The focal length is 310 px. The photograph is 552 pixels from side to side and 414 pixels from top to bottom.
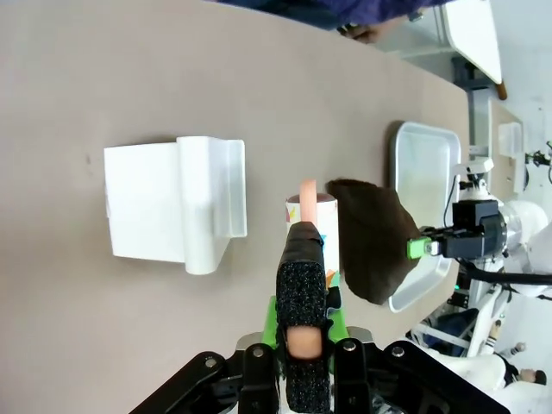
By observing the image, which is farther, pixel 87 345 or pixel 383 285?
pixel 383 285

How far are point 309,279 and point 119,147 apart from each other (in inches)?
8.55

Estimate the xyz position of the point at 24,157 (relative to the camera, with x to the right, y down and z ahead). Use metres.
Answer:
(-0.222, -0.048, 0.210)

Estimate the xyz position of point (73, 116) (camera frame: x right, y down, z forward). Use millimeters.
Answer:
(-182, -86, 232)

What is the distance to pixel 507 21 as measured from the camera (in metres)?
2.025

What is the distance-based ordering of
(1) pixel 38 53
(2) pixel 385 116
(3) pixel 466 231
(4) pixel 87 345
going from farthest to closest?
(2) pixel 385 116 → (3) pixel 466 231 → (4) pixel 87 345 → (1) pixel 38 53

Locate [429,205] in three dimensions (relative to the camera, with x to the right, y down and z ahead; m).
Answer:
(0.338, -0.013, 0.637)

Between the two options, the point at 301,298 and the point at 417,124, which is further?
the point at 417,124

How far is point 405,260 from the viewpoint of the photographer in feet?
1.292

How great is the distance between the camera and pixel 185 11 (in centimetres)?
27.2

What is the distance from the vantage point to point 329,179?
434mm

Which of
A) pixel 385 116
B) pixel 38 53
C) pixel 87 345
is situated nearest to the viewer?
pixel 38 53

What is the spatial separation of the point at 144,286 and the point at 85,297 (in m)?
0.064

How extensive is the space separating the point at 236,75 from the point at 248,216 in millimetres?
163

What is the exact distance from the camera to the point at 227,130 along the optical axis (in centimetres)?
33.0

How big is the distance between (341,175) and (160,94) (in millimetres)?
275

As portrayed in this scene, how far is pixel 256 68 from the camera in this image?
0.337 m

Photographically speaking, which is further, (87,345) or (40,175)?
(87,345)

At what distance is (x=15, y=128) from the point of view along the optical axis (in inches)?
7.84

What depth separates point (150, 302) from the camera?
305 mm

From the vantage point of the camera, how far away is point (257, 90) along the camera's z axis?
34.3cm

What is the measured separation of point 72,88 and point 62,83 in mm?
11

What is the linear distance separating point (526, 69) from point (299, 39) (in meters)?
3.523
